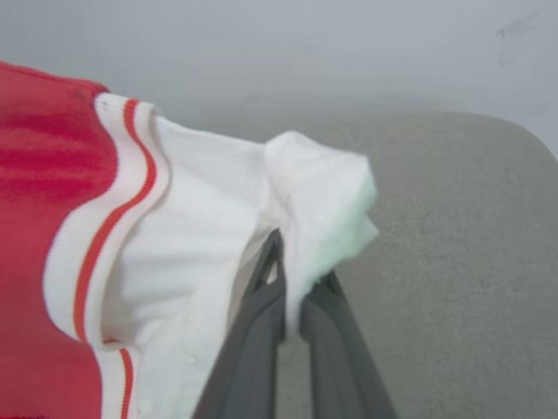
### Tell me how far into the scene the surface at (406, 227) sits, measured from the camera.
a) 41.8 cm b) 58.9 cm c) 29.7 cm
c)

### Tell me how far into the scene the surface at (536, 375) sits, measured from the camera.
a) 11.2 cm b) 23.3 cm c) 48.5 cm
b)

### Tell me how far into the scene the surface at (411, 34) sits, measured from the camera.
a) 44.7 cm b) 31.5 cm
a)

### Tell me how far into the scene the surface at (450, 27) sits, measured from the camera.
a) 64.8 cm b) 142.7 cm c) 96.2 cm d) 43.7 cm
d)

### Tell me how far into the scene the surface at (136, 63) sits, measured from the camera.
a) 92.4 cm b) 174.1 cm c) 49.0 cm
c)

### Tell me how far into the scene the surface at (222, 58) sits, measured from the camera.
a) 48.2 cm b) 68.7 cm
a)

